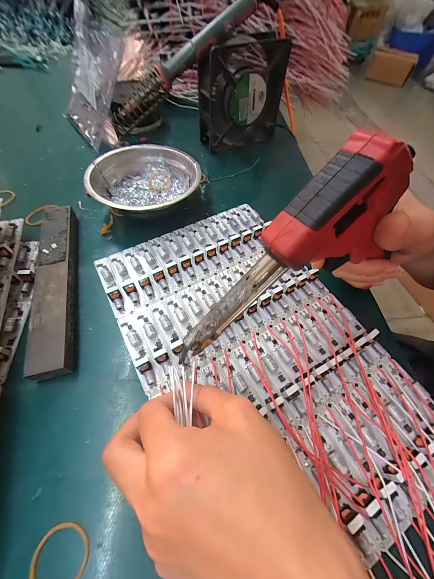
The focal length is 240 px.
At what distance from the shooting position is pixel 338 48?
41.8 cm

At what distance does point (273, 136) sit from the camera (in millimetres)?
386

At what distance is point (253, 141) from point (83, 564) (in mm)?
491

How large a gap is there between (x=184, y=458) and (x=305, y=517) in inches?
2.21

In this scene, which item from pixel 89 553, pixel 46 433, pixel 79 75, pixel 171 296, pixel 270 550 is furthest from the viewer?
pixel 79 75

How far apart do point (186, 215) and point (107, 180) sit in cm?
10.9

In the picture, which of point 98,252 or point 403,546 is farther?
point 98,252

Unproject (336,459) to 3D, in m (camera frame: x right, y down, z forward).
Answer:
(0.081, 0.116, 0.160)

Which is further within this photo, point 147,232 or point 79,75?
point 79,75

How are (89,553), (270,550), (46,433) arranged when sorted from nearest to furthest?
(270,550)
(89,553)
(46,433)

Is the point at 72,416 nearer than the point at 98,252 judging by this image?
Yes

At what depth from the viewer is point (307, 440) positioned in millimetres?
171

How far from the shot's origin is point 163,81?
0.298m

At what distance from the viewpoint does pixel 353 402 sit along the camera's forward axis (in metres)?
0.186

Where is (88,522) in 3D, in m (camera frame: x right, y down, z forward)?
(-0.080, 0.144, 0.145)

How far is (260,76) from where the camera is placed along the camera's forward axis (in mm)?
308

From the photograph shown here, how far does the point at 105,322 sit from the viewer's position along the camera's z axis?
0.215m

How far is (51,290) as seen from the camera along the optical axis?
0.211 metres

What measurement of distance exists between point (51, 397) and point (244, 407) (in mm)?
153

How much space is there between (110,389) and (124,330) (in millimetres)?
49

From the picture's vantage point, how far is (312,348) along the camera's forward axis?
0.206 metres

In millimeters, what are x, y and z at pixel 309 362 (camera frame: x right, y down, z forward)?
(79, 62, 201)

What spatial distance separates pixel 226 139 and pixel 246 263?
23.7 cm
